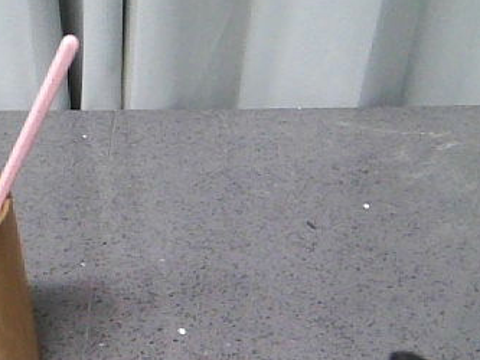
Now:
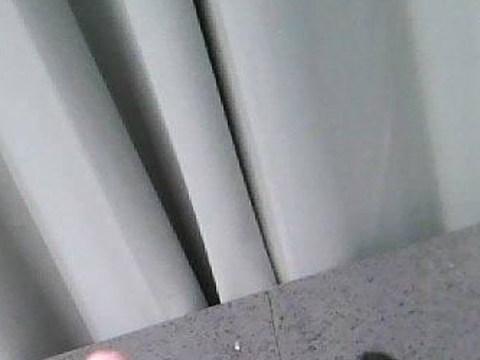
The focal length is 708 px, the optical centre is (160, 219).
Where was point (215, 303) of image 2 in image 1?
[77, 108]
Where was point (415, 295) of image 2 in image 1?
[200, 135]
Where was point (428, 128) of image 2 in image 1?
[245, 39]
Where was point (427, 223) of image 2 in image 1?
[226, 102]
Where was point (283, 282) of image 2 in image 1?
[125, 109]
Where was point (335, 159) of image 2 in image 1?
[182, 37]
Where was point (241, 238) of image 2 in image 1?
[108, 68]
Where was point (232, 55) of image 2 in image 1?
out of view
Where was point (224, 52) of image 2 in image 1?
out of view
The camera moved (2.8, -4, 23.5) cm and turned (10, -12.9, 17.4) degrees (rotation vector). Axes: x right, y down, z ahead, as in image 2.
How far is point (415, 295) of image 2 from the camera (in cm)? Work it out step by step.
Same point in image 1: (200, 135)
Lens distortion: small
With the camera's turn undone = (200, 135) rotated by (-10, 12.9, -17.4) degrees = (353, 224)
Shift in y = 224 − 295 = -71 px
Pixels from centre = 224 − 219 = 5 px
Depth = (focal length × move down − pixels from centre × move ahead) ÷ shift = (708 × (-4) − 5 × 23.5) ÷ (-71) = (-2832 − 117.5) ÷ (-71) = -2949.5 ÷ (-71) = 41.5 cm
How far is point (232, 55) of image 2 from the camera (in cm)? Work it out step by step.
Same point in image 1: out of view, so can't triangulate
Depth ≈ 40.2 cm
